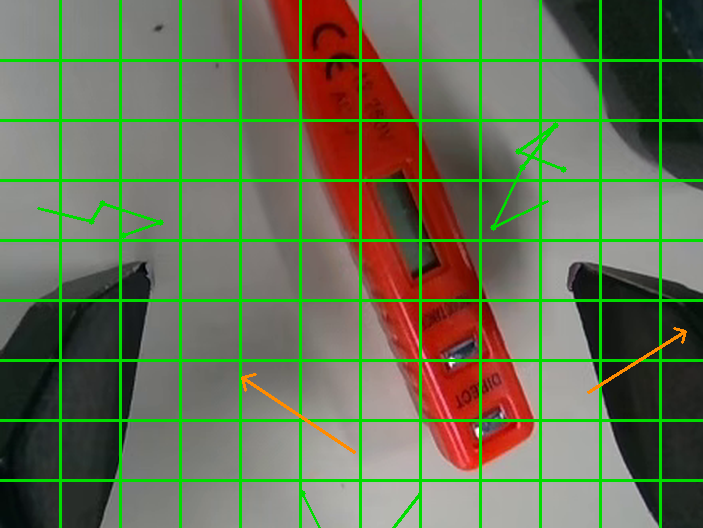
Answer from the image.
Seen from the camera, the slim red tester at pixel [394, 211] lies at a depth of 0.099 m.
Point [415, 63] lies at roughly 0.106 m from the camera.
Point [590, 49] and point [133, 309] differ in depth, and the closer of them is point [133, 309].
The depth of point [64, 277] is 0.097 m.
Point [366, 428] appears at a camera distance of 0.120 m.
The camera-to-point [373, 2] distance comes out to 0.102 m.
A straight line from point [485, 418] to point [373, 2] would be 0.071 m long.
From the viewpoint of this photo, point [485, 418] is 0.108 m away.
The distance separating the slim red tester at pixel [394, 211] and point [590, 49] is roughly 0.050 m.
